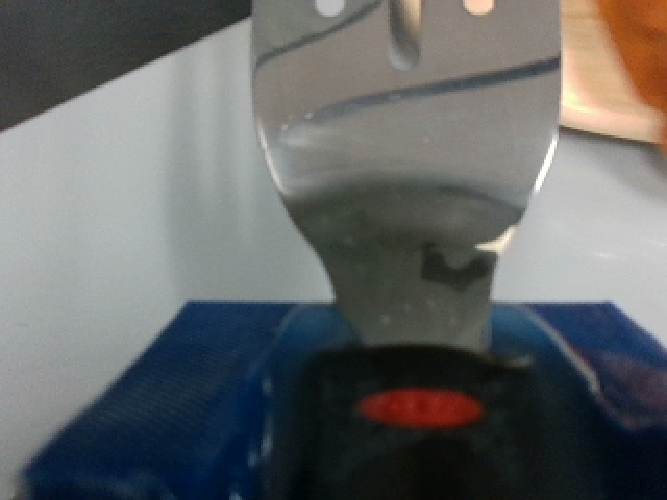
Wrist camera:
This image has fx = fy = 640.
* **the spot at pixel column 151, row 317 depth estimate (inches):** 6
* **the spot at pixel column 557, row 251 depth value (inches):** 7
* **sensor-to-spot at pixel column 169, row 113 distance (inches):** 7
* **the spot at pixel column 228, row 271 distance to camera (inches):** 6
